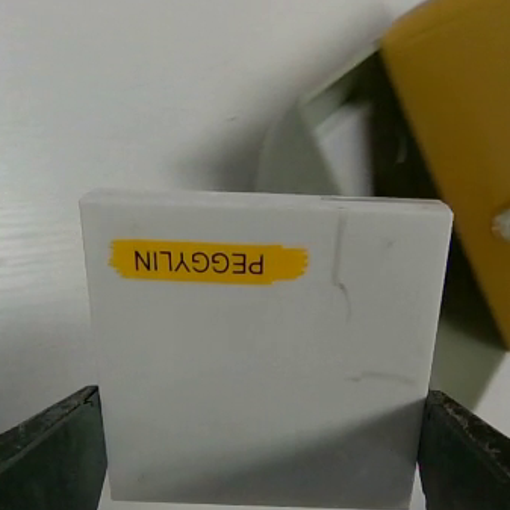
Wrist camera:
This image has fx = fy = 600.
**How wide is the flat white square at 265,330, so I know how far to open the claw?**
About 75 mm across.

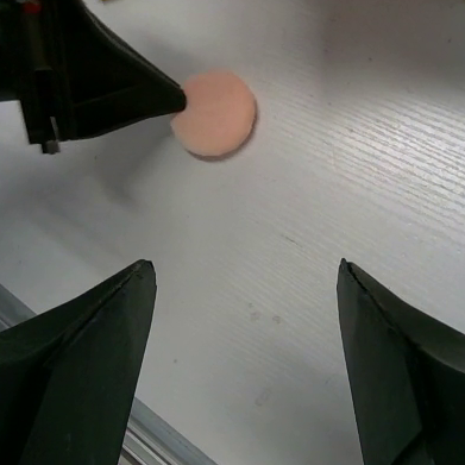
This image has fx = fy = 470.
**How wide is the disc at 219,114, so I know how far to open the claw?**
About 51 mm across.

